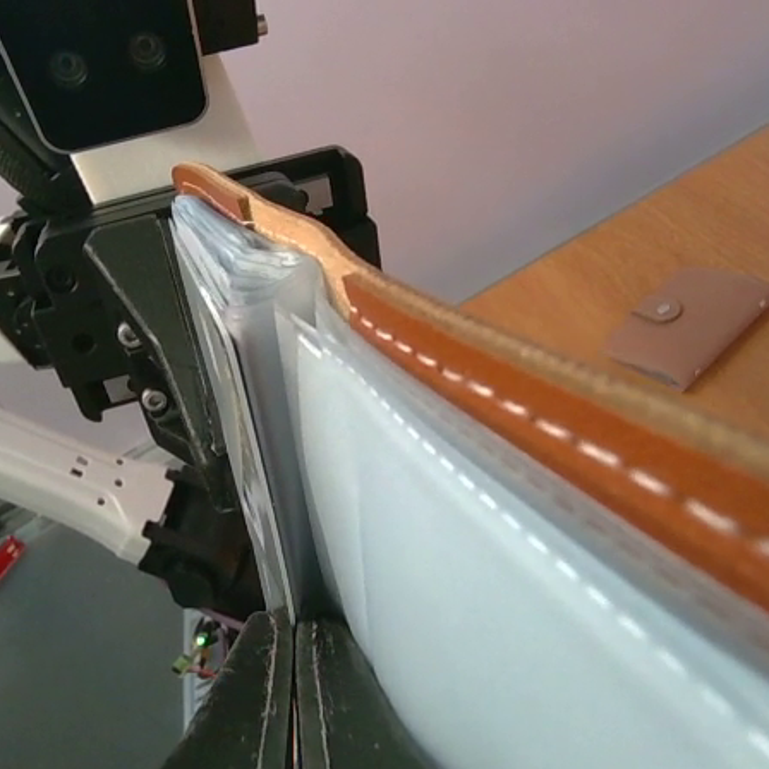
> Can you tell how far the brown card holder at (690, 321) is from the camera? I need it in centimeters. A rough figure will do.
51 cm
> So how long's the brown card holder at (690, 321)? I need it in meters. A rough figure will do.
0.11 m
